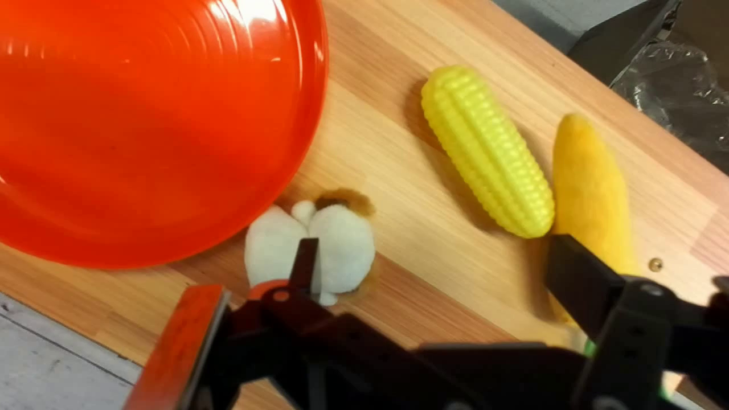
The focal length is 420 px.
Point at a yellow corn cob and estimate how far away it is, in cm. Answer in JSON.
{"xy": [482, 141], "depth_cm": 19.4}
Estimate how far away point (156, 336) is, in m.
0.222
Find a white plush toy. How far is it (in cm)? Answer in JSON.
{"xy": [330, 220], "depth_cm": 19.6}
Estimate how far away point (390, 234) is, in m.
0.230
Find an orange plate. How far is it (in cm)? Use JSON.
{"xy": [163, 90], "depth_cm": 20.3}
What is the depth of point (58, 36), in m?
0.195
